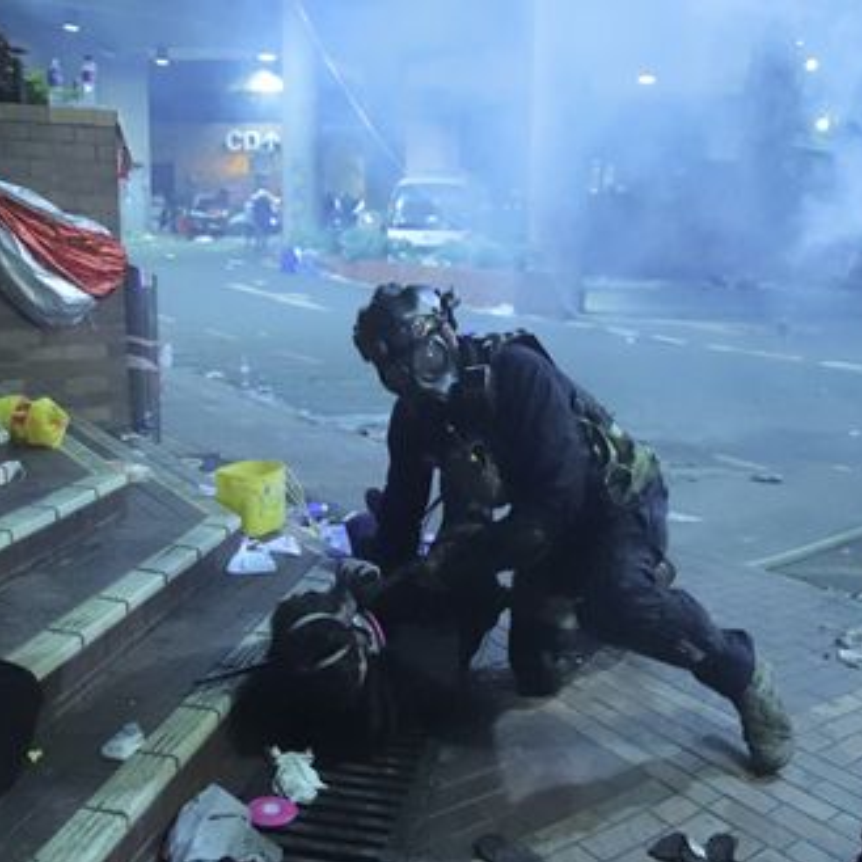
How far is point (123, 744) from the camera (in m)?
3.183
